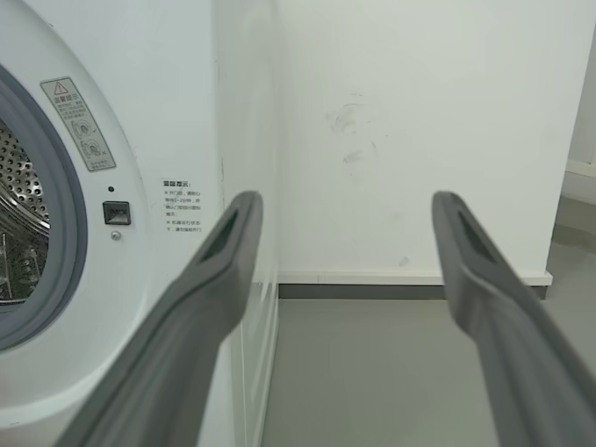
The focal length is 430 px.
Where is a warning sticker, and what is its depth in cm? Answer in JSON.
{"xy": [60, 89], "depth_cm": 35.5}
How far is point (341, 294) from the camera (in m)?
1.125
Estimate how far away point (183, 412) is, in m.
0.067
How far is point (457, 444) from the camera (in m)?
0.722
